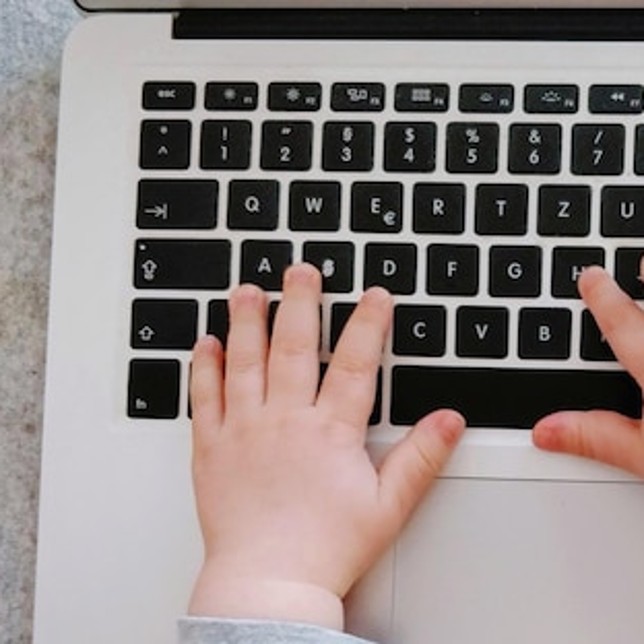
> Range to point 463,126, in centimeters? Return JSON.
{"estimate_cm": 55.4}
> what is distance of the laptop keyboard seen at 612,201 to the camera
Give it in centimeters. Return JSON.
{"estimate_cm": 54.8}
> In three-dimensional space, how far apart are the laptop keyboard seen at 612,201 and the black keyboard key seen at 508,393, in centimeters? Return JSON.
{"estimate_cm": 6.6}
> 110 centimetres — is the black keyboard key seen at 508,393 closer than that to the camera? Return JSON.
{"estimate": true}
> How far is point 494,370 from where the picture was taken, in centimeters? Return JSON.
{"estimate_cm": 54.7}
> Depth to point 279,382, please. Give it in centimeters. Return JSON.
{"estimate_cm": 55.6}
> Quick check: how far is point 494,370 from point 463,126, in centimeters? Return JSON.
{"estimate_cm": 7.6}
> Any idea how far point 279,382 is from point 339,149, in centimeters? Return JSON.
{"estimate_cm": 7.4}
